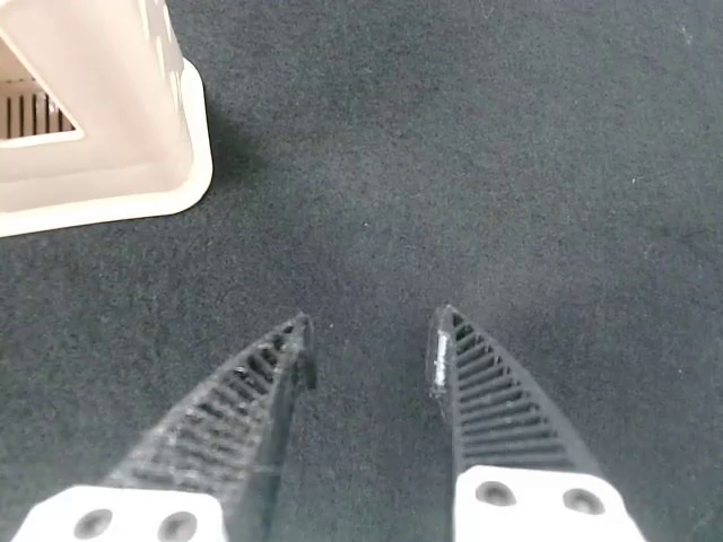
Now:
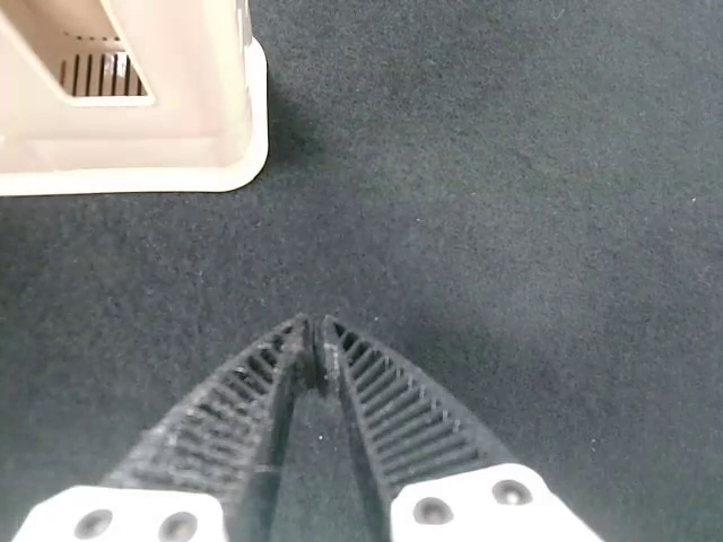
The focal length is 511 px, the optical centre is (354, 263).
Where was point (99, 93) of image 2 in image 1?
[35, 130]
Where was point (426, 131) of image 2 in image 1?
[367, 138]
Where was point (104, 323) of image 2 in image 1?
[62, 355]
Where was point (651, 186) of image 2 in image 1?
[590, 171]
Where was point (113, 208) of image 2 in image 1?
[63, 241]
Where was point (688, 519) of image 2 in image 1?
[653, 493]
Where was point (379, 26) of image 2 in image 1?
[313, 40]
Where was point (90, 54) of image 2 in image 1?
[23, 94]
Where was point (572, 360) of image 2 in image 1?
[526, 347]
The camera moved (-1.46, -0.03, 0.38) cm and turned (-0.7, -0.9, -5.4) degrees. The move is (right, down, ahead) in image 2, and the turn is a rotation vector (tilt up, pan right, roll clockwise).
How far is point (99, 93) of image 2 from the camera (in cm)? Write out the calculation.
Same point in image 1: (35, 130)
Lens distortion: small
Without the rotation = (35, 130) rotated by (0.7, 0.9, 5.4) degrees = (59, 96)
Disparity in x = 59 - 99 = -40 px
Pixels from centre = 59 - 354 = -295 px
Depth = (focal length * move right - pixels from centre * move ahead) / disparity = (511 * (-1.46) - (-295) * 0.38) / (-40) = (-746.06 - (-112.1)) / (-40) = -633.96 / (-40) = 15.8 cm
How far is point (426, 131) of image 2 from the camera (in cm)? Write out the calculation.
Same point in image 1: (367, 138)
Lens distortion: small
Without the rotation = (367, 138) rotated by (0.7, 0.9, 5.4) degrees = (387, 133)
Disparity in x = 387 - 426 = -39 px
Pixels from centre = 387 - 354 = 33 px
Depth = (focal length * move right - pixels from centre * move ahead) / disparity = (511 * (-1.46) - 33 * 0.38) / (-39) = (-746.06 - 12.54) / (-39) = -758.6 / (-39) = 19.5 cm
